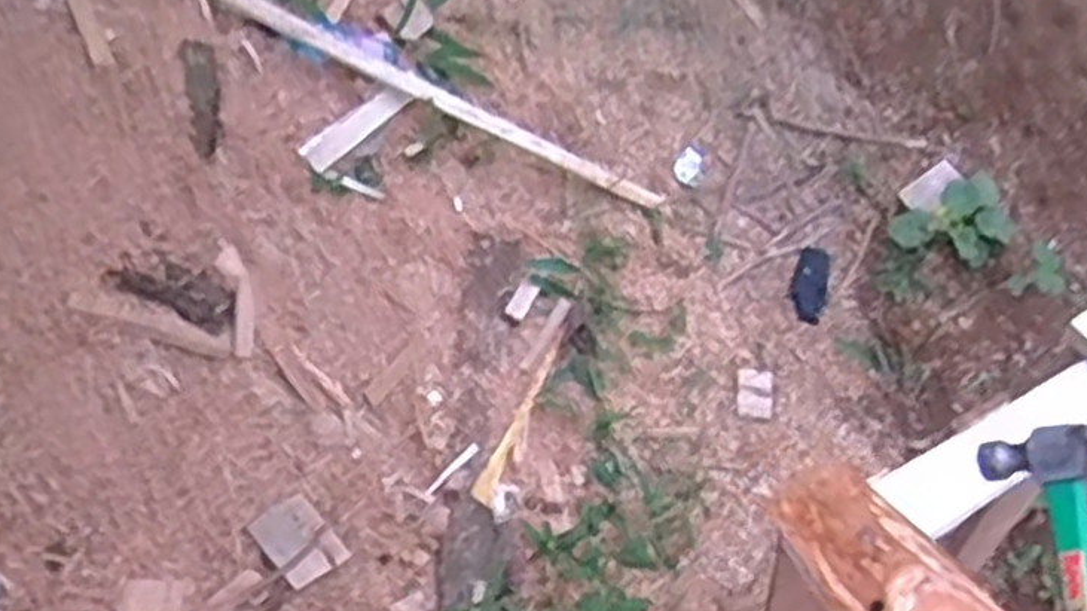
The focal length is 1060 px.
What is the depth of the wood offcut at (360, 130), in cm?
165.3
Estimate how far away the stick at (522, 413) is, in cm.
159.3
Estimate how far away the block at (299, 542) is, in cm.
136.9
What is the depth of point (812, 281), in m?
1.788
